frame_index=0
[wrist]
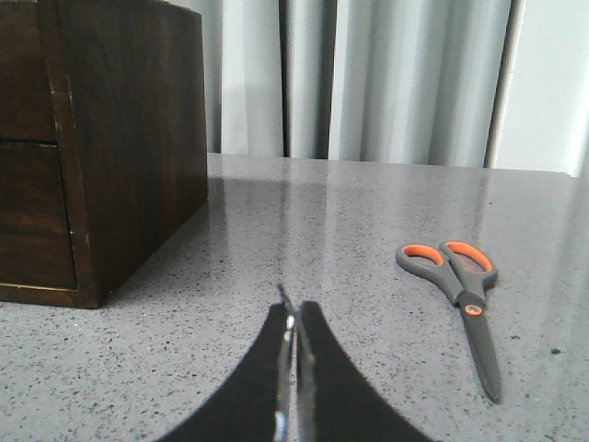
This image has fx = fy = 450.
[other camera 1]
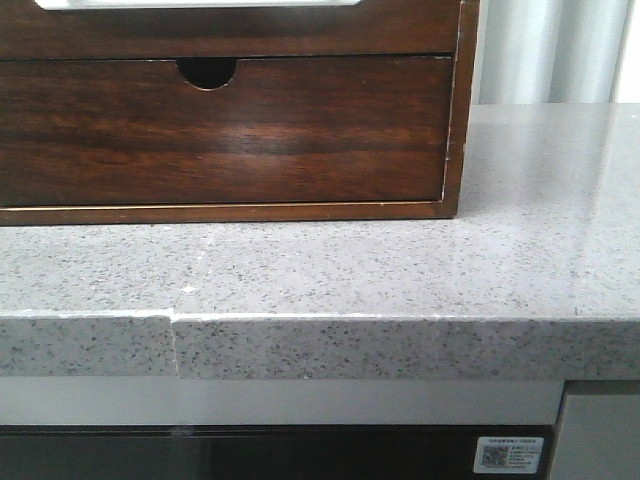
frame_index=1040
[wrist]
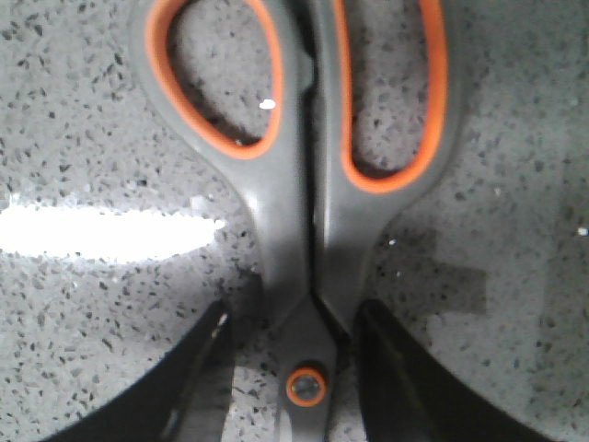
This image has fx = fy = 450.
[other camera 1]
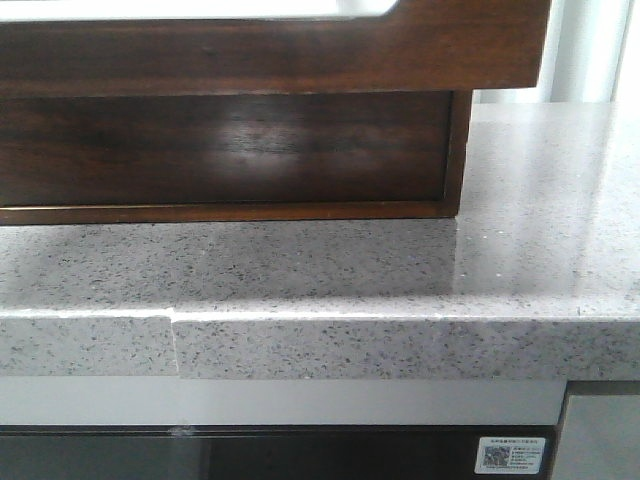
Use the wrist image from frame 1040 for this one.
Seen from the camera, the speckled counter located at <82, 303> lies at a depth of 12.7 cm.
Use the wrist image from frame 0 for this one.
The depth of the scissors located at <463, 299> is 32.5 cm.
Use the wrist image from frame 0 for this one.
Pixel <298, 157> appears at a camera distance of 75.4 cm.
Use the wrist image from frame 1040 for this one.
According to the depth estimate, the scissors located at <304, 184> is 11.2 cm from the camera.
